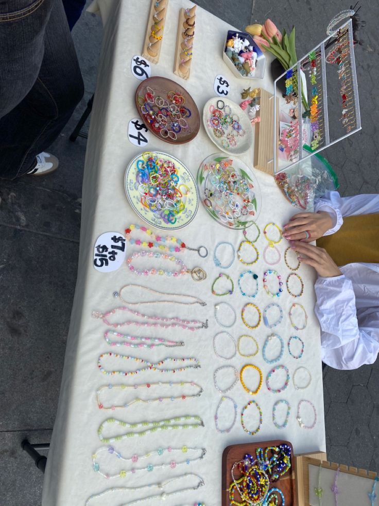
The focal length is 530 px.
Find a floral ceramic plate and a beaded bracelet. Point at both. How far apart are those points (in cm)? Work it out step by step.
Floral ceramic plate: pixel (161, 190), depth ~ 96.9 cm
Beaded bracelet: pixel (217, 415), depth ~ 93.9 cm
Offset in the image plane ~ 41.2 cm
Depth offset = 96.9 - 93.9 = 3.0 cm
Distance = sqrt(offset in the image plane**2 + depth offset**2) = sqrt(41.2**2 + 3.0**2) = 41.3 cm
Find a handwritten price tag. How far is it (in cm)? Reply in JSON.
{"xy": [109, 251], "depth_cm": 89.8}
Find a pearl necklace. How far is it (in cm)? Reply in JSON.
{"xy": [148, 317], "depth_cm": 90.9}
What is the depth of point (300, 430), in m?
1.048
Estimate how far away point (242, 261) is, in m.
1.060
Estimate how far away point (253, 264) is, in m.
1.078
